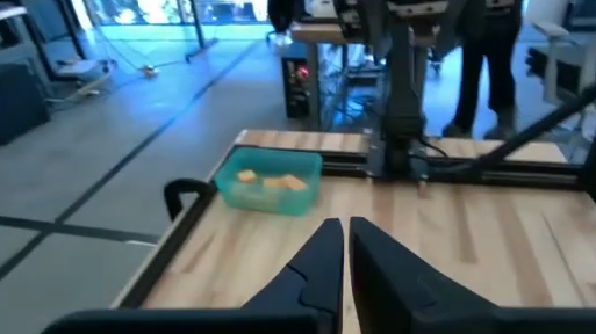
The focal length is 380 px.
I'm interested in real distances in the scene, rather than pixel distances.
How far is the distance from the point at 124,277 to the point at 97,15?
14.031 feet

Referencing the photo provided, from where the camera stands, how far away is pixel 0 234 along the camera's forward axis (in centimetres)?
206.3

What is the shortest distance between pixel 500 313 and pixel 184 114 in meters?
3.379

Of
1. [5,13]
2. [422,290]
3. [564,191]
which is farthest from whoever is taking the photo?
[5,13]

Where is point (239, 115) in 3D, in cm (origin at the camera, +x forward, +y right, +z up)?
(311.8, -47.4, 42.4)

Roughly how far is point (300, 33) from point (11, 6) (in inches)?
112.64

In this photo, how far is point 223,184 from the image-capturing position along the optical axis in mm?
722

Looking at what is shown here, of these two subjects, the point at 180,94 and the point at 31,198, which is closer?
the point at 31,198

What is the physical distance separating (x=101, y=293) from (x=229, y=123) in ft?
5.435

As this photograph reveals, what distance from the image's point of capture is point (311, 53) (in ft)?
6.730

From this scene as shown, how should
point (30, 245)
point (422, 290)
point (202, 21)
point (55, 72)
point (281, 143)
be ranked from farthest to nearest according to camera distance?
point (202, 21), point (55, 72), point (30, 245), point (281, 143), point (422, 290)

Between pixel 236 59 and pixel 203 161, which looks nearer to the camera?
pixel 203 161

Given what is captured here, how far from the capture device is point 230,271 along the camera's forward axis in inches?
23.79

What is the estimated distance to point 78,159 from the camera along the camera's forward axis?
271.0cm

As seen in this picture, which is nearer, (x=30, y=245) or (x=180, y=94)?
(x=30, y=245)

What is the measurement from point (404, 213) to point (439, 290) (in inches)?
25.72

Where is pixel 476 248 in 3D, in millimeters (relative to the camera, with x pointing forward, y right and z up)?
(604, 293, -134)

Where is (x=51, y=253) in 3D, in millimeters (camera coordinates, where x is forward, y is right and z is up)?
(1900, -1229, -433)

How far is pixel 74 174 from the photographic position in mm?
2542

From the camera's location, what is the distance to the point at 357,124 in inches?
106.32

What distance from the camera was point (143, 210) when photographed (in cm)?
213.5

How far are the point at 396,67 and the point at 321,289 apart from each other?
66.8cm

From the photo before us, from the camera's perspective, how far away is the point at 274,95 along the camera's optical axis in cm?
342.5
